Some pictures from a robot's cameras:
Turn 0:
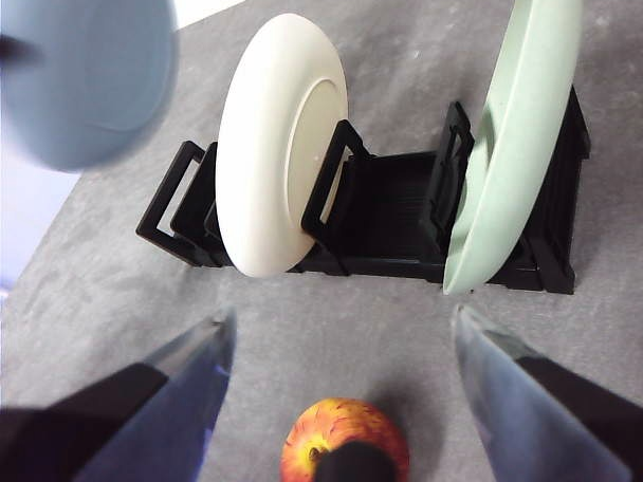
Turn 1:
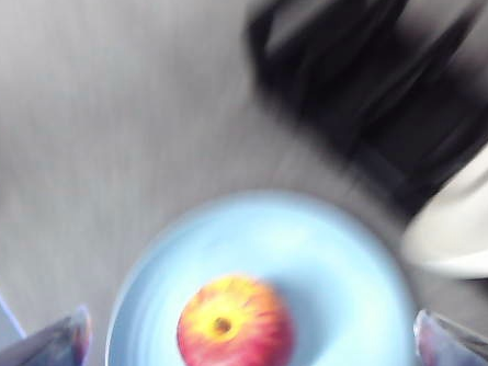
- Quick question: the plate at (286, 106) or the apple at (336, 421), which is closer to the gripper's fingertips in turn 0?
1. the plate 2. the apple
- 2
